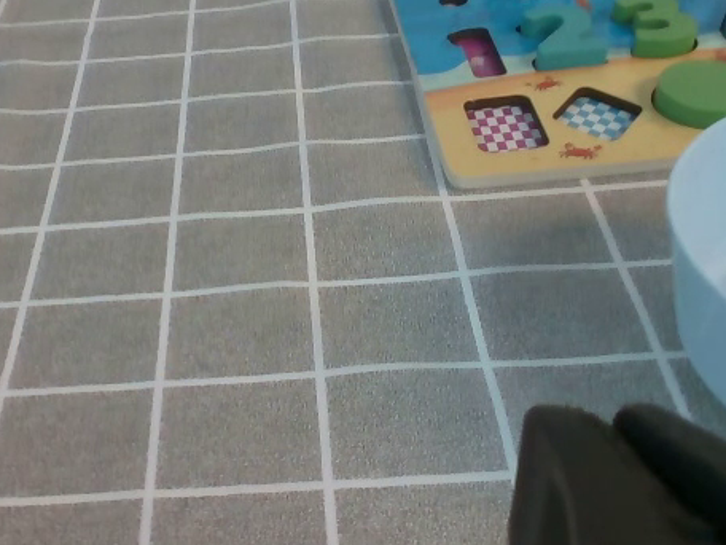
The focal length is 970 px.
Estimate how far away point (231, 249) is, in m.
0.327
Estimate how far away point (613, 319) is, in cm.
28.6
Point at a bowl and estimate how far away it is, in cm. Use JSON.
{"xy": [704, 188], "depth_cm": 27.3}
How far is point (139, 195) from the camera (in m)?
0.356
